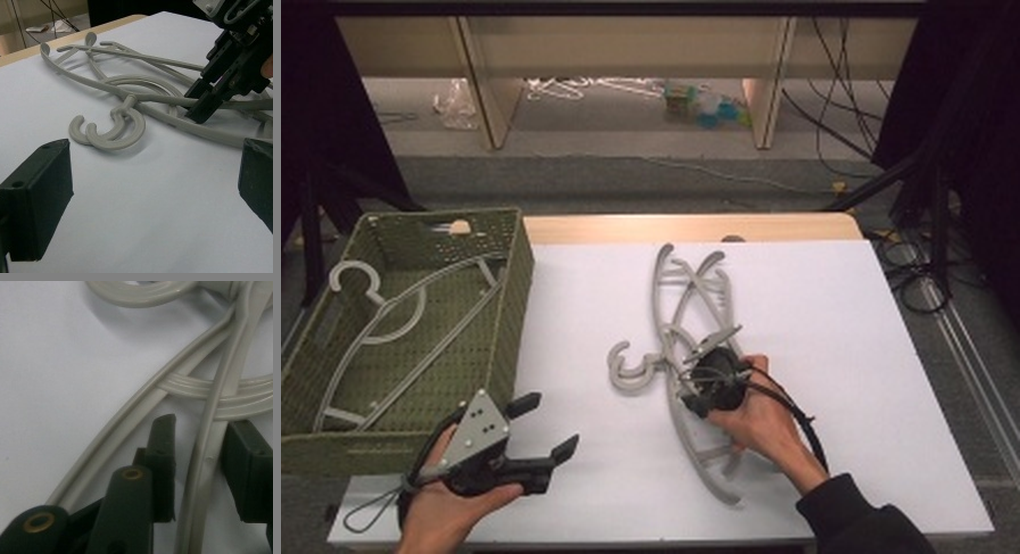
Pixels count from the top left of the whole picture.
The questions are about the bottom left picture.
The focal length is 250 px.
The camera sees the spot at column 211, row 373 at a depth of 11.3 centimetres.
The Euclidean distance from the spot at column 123, row 389 to the spot at column 56, row 297 measures 6.6 centimetres.
The spot at column 56, row 297 has a depth from the camera of 14.1 centimetres.
The spot at column 25, row 437 appears at a camera distance of 12.4 centimetres.
Taking depth into account, the spot at column 211, row 373 and the spot at column 153, row 469 are 6.4 centimetres apart.
The estimated depth of the spot at column 123, row 389 from the camera is 12.1 centimetres.
Measured from the camera, the spot at column 135, row 330 is 12.8 centimetres away.
Of the spot at column 153, row 469 and the spot at column 185, row 345, the more distant from the viewpoint is the spot at column 185, row 345.
